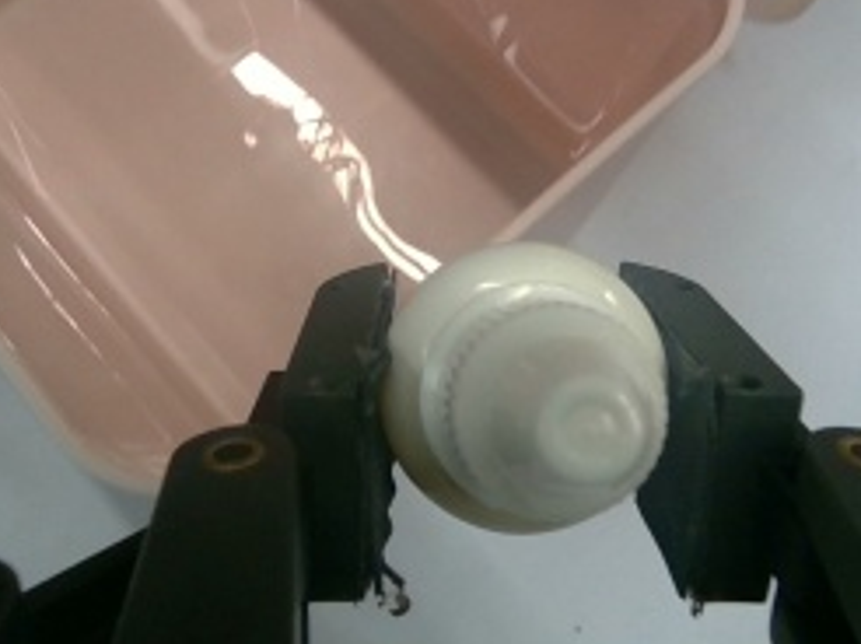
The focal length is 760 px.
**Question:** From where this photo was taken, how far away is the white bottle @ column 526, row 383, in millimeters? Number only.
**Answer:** 74

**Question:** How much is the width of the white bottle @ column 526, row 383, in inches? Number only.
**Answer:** 1.1

